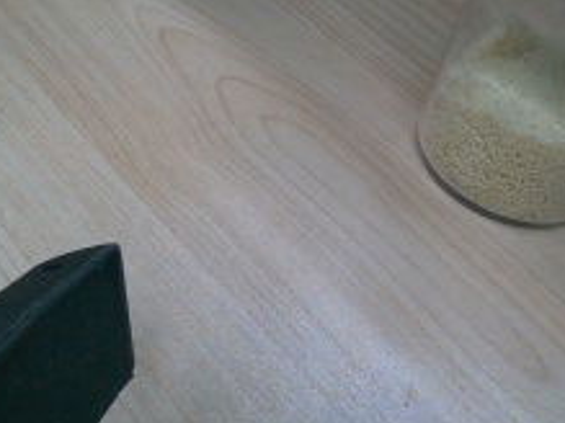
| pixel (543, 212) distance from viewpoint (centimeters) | 15 |
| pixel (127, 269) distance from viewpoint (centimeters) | 13 |
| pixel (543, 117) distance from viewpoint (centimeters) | 13 |
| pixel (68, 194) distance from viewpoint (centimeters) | 14 |
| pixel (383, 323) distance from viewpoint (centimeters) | 13 |
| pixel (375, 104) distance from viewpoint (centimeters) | 18 |
